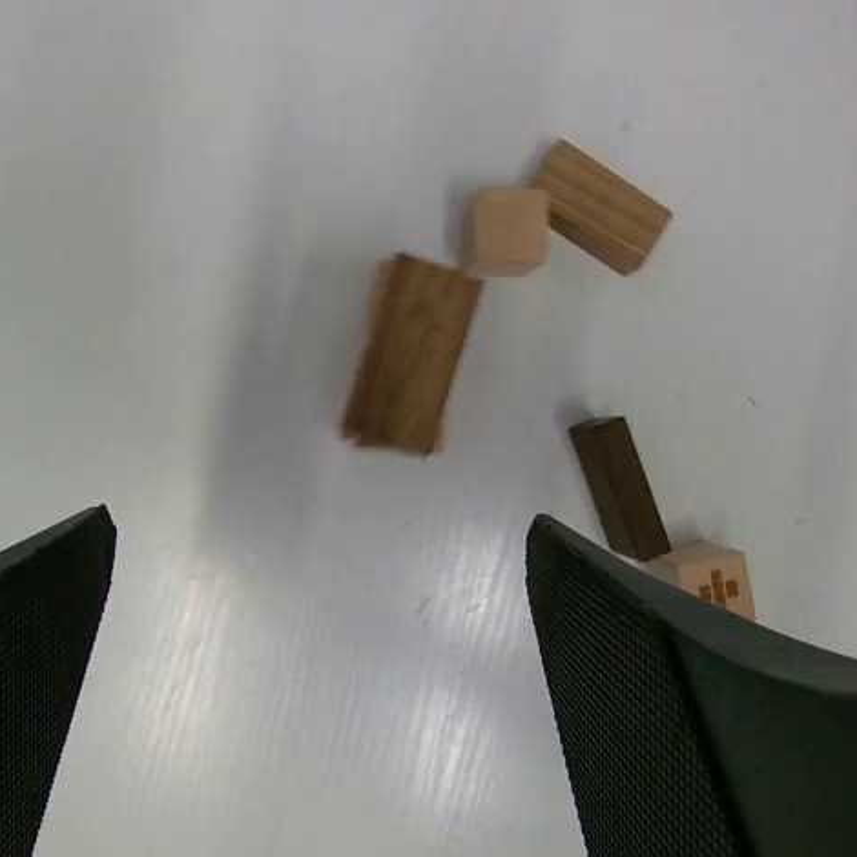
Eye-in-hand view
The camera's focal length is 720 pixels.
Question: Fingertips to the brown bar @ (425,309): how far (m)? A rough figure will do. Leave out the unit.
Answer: 0.10

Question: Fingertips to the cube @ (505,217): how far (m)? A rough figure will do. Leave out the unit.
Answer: 0.19

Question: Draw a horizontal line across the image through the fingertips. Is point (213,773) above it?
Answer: no

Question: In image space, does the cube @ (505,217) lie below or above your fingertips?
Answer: above

